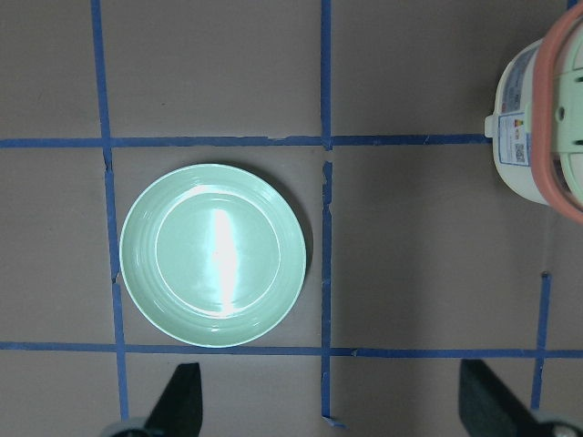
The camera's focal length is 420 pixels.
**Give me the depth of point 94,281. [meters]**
About 0.491 m

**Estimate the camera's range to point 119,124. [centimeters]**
About 46.1 cm

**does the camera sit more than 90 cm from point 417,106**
No

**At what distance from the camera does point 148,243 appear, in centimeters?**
About 47.4 cm

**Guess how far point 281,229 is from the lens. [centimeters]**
About 46.6 cm

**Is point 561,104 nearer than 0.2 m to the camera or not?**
No

